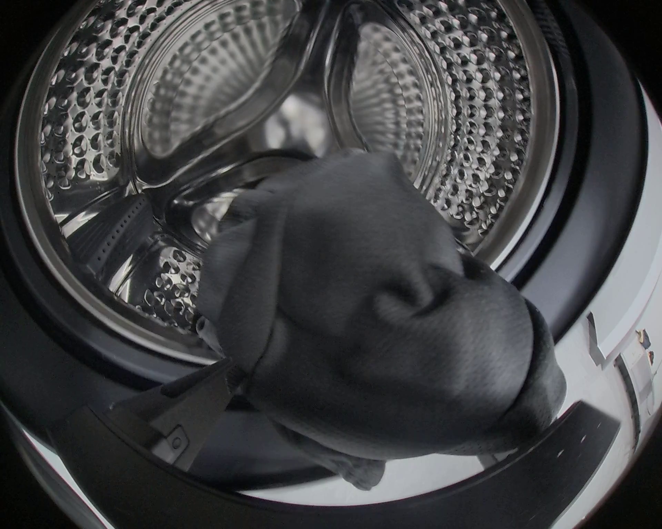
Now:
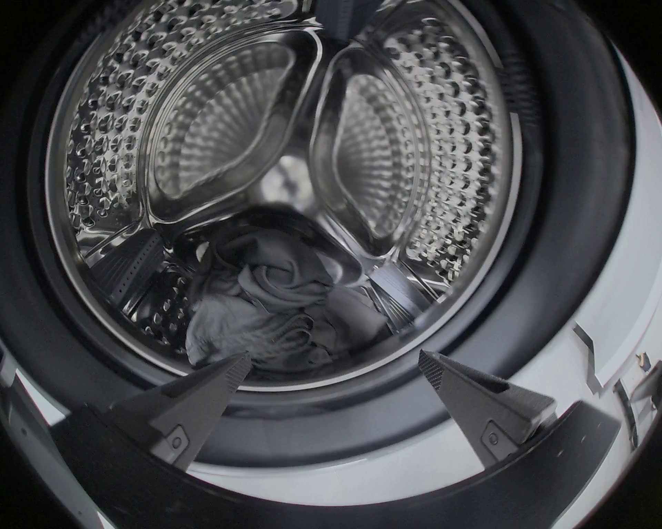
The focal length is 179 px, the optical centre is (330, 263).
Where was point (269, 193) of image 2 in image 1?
[276, 138]
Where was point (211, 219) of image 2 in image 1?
[209, 173]
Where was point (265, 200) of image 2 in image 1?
[272, 146]
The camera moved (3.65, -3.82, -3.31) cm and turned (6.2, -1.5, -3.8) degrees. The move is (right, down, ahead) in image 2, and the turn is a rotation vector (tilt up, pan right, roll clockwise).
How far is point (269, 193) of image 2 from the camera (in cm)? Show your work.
Same point in image 1: (276, 138)
Lens distortion: too large to triangulate
Depth ≈ 24.4 cm
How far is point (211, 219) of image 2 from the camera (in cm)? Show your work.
Same point in image 1: (209, 173)
Lens distortion: too large to triangulate
Depth ≈ 24.9 cm
